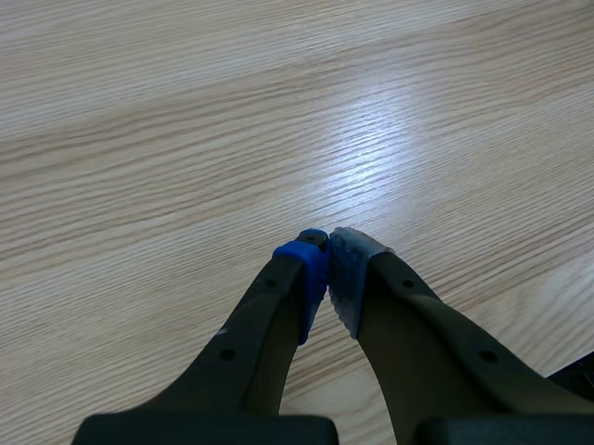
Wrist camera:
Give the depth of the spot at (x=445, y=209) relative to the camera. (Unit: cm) Around 17.8 centimeters.
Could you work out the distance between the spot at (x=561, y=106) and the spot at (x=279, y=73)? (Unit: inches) Around 6.5 inches, point to point.
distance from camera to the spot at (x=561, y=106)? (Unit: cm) Depth: 21.1 centimeters.
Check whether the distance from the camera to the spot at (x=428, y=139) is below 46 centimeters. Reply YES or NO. YES.
